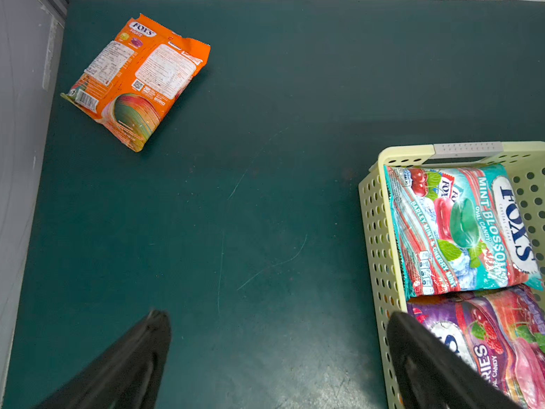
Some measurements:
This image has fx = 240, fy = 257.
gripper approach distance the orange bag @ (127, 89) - 278 mm
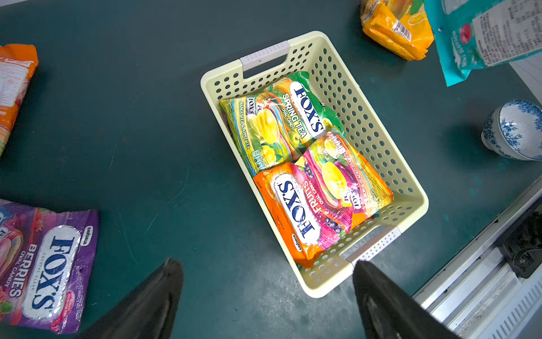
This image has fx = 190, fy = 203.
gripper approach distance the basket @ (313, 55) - 302 mm
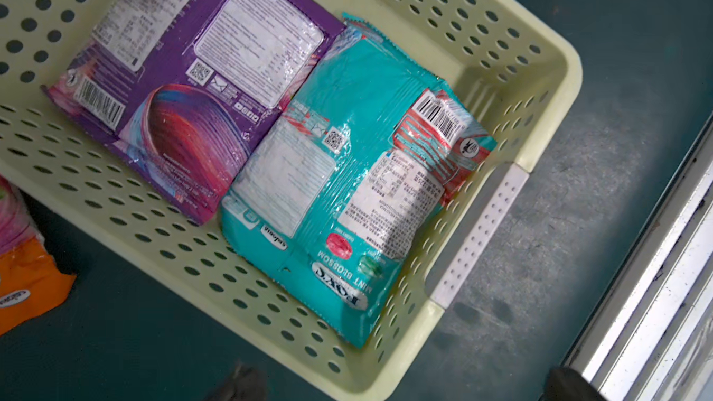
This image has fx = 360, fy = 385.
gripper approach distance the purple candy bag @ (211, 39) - 176 mm
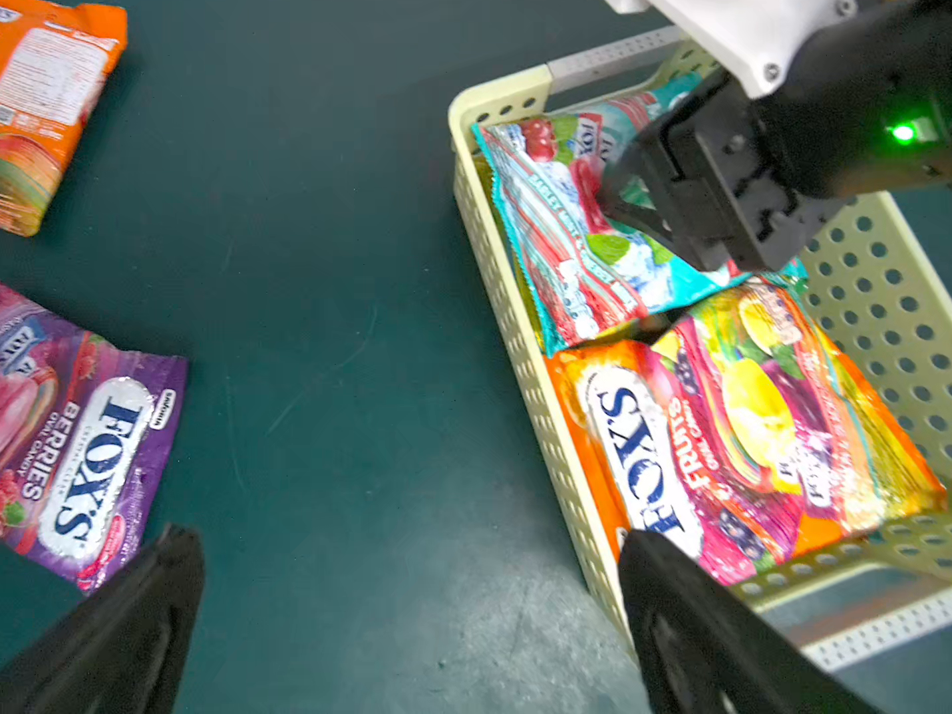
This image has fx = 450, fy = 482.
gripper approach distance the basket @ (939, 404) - 120 mm
